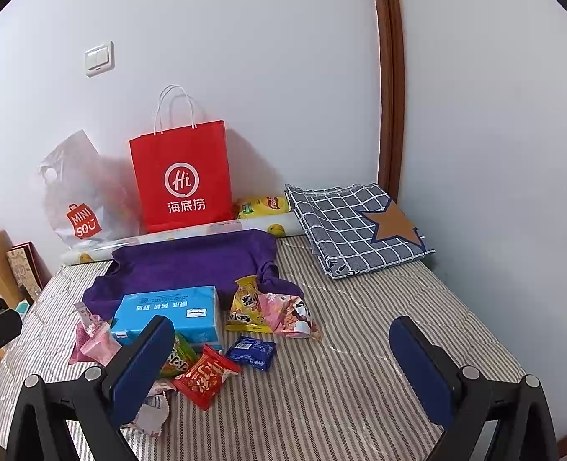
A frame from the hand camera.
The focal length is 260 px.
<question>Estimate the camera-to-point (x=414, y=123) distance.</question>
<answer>23.4 inches</answer>
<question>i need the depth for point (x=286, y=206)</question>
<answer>27.2 inches</answer>
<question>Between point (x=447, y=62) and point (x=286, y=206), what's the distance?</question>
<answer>22.2 inches</answer>
